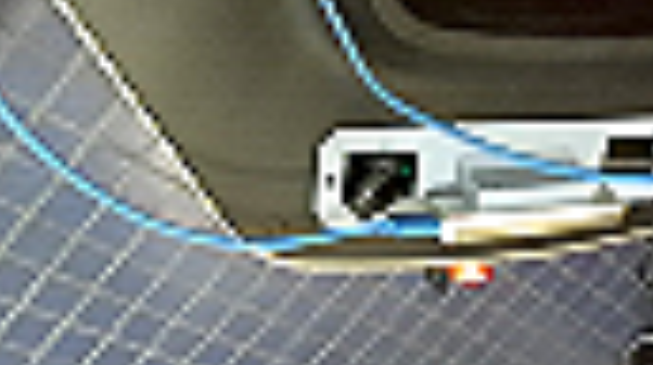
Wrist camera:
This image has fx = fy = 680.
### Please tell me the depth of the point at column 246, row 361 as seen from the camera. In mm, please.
857 millimeters

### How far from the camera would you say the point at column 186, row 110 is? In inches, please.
12.2 inches

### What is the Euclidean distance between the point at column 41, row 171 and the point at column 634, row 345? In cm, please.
94.2 centimeters

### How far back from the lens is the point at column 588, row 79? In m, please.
0.360 meters

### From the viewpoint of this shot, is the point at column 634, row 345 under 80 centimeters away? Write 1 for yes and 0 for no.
0

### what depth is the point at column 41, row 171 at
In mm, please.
648 millimeters

